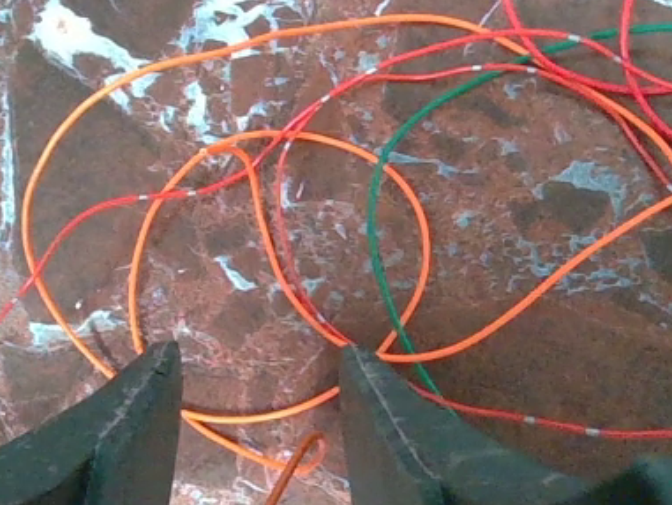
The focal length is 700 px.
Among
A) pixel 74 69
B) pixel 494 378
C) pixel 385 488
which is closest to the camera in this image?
pixel 385 488

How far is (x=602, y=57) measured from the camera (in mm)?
200

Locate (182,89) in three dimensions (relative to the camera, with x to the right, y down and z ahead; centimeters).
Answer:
(-4.8, -5.1, 21.5)

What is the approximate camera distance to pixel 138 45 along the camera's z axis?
22.0cm

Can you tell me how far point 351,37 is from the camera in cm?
21.1

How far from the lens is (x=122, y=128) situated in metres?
0.216

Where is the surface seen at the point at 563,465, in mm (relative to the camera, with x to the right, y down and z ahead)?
(59, 55, 185)

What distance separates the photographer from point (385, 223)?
20.0cm

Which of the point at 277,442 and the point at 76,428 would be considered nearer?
the point at 76,428

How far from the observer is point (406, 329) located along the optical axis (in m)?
0.195

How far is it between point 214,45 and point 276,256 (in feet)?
0.232

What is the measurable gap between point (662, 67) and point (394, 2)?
2.99 inches

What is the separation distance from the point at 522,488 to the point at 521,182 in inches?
5.33

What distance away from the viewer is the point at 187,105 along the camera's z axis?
21.4 cm

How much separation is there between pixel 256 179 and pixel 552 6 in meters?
0.097

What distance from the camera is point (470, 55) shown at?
0.672 feet

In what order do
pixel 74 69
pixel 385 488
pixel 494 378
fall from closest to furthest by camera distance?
pixel 385 488, pixel 494 378, pixel 74 69

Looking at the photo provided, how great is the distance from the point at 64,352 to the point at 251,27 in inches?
4.59

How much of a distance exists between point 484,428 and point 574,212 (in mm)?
63

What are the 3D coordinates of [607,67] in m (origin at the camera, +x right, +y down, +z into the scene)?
(0.074, -0.050, 0.199)

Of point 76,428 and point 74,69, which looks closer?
point 76,428

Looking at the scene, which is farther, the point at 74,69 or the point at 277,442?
the point at 74,69

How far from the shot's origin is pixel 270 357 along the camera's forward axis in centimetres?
19.9
